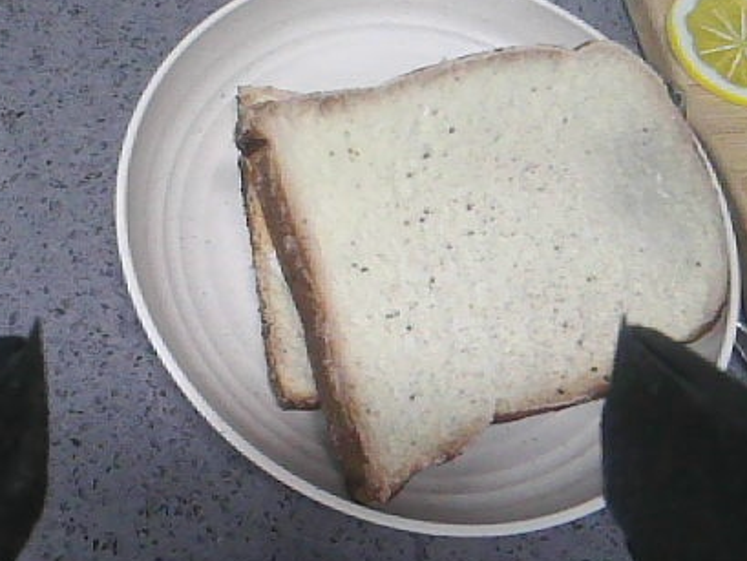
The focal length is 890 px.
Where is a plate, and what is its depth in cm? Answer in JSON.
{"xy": [351, 24], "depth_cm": 33.6}
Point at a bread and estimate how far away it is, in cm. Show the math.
Location: (473, 212)
Edges: (440, 64), (554, 407)
Size in the image = √((554 - 440)² + (407 - 64)²) = 361 px
Actual size ≈ 10.3 cm
Distance = focal length × actual size / size in the image = 890 × 10.3 / 361 = 25.4 cm
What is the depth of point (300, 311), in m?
0.251
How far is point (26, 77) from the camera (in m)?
0.315
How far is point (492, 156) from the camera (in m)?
0.264
